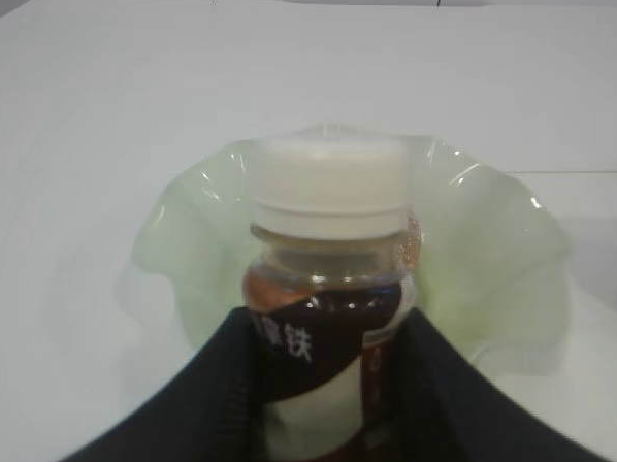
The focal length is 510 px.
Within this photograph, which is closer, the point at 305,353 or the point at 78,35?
the point at 305,353

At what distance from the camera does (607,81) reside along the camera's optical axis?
603 millimetres

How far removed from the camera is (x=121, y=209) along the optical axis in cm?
36.6

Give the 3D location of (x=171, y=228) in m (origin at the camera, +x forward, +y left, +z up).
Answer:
(0.273, 0.073, 0.001)

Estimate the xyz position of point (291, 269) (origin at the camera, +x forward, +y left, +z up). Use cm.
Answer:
(10.3, 0.3, -0.8)

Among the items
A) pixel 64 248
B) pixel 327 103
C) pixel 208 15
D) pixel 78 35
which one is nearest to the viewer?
pixel 64 248

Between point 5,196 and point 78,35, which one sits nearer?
point 5,196

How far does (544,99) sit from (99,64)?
1.686ft

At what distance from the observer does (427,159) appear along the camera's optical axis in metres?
0.34

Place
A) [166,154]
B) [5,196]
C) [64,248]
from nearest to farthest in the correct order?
[64,248] → [5,196] → [166,154]

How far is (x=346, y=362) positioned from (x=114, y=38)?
2.338 feet

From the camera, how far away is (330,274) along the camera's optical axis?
0.10m

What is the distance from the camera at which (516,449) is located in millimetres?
67

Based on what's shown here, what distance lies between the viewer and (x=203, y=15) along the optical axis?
0.80m

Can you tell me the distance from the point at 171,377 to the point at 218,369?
17.7 centimetres

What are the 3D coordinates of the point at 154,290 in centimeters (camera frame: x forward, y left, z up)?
(30.1, 9.0, -3.5)

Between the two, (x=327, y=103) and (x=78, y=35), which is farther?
(x=78, y=35)

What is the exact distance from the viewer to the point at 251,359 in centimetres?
10.6

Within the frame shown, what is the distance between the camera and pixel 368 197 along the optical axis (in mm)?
98

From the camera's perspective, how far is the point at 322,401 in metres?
0.10

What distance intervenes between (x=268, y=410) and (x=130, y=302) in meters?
0.21

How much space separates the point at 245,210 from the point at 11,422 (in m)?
0.16

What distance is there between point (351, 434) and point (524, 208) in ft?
0.73
